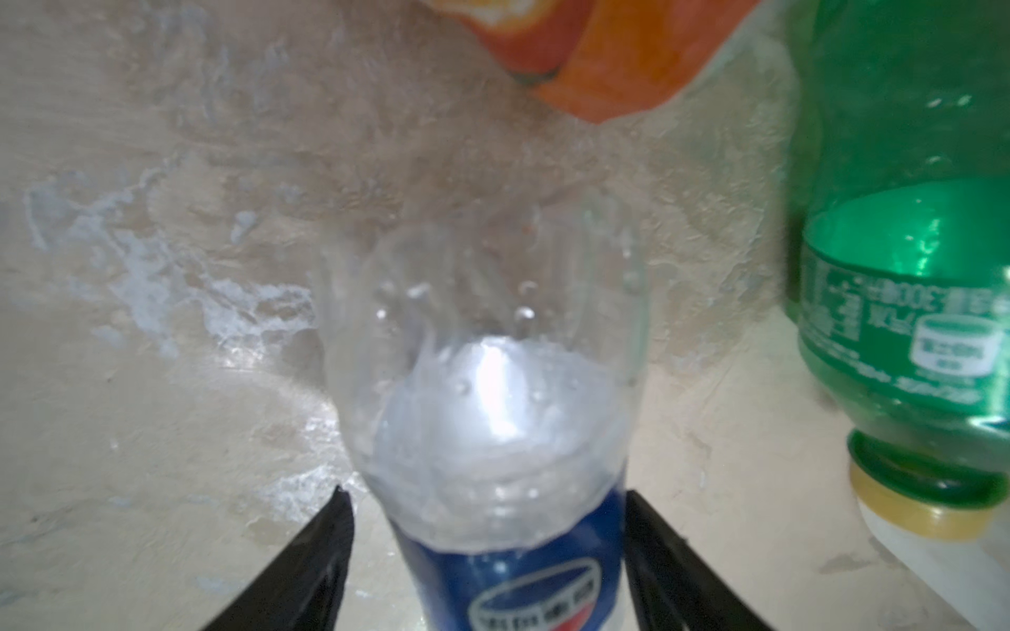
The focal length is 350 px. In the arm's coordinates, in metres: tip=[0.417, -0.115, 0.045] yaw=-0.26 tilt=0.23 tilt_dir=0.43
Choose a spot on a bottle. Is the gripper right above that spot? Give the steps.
Bottle: pixel (902, 261)
Where the gripper would land: (466, 437)
Error right in the image ≈ 0.101 m
Error up in the image ≈ 0.061 m
Image right, in the arm's axes = (cos(yaw), sin(yaw)) = (cos(-0.26), sin(-0.26)) = (0.966, -0.257)
Image up, in the arm's axes = (-sin(yaw), cos(yaw)) = (0.257, 0.966)
Move = error right × image right + error up × image up = 0.101 × (0.966, -0.257) + 0.061 × (0.257, 0.966) = (0.113, 0.033) m
Target = tip + move = (0.417, -0.115) + (0.113, 0.033) = (0.530, -0.082) m
Distance to move = √(0.113² + 0.033²) = 0.118 m
Lined up (within 0.02 m)? 0.118 ≥ 0.02, so no
